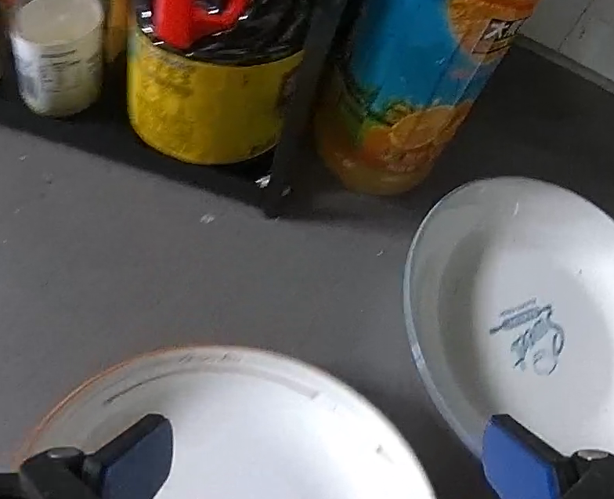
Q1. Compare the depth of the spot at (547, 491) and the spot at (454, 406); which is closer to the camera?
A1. The spot at (547, 491).

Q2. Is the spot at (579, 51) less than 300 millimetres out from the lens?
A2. No.

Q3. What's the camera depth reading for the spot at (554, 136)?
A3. About 450 millimetres.

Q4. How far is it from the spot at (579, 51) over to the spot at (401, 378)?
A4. About 309 millimetres.

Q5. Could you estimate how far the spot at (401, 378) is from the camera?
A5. About 318 millimetres.

